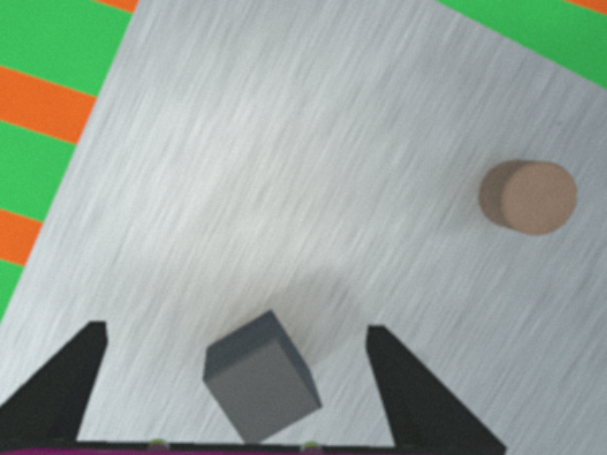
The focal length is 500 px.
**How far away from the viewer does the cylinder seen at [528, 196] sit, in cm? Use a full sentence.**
The estimated depth of the cylinder seen at [528, 196] from the camera is 20.6 cm.

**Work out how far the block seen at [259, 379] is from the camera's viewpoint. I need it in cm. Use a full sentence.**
Judging by eye, the block seen at [259, 379] is 19.0 cm from the camera.

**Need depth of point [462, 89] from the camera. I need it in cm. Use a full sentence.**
The range from the camera to point [462, 89] is 21.7 cm.

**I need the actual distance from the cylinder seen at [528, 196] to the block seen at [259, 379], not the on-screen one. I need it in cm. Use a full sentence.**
The 3D distance between the cylinder seen at [528, 196] and the block seen at [259, 379] comes to 12.4 cm.

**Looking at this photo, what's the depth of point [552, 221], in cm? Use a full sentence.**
Point [552, 221] has a depth from the camera of 20.9 cm.

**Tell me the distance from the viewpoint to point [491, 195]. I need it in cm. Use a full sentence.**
The camera sees point [491, 195] at a depth of 21.4 cm.

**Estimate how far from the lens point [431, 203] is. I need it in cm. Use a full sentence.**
The depth at point [431, 203] is 22.3 cm.

